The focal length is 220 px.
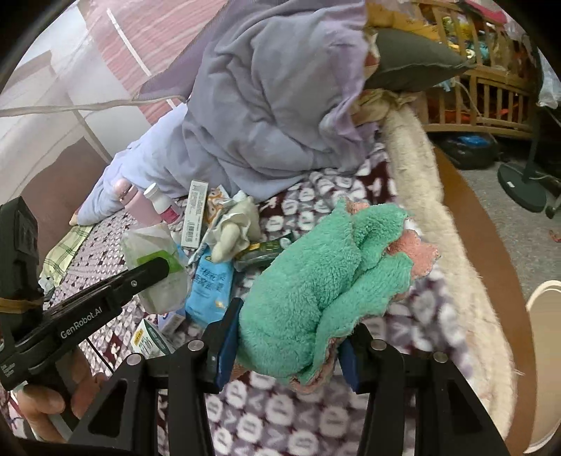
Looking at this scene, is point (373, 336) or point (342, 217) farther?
point (373, 336)

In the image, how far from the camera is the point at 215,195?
0.319m

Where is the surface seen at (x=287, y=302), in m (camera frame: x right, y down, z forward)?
(0.002, 0.022, 0.088)

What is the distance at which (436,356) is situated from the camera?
62 mm

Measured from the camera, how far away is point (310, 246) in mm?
95

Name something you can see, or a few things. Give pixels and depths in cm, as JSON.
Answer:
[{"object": "cream soft toy", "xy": [235, 228], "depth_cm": 23.5}]

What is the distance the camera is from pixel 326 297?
0.086m

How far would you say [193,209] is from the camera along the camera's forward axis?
302 millimetres

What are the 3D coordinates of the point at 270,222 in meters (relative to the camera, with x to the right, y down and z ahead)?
(-0.017, -0.038, 0.307)

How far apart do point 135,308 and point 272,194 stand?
1.036ft

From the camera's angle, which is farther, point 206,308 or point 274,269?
point 206,308

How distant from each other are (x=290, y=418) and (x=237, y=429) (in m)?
0.053

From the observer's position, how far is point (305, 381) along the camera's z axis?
90mm

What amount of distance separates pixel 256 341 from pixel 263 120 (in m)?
0.286

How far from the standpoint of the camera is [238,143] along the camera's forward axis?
0.271 meters

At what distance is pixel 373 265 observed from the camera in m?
0.087

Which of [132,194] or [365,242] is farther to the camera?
[132,194]

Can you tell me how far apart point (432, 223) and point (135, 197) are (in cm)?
58.8
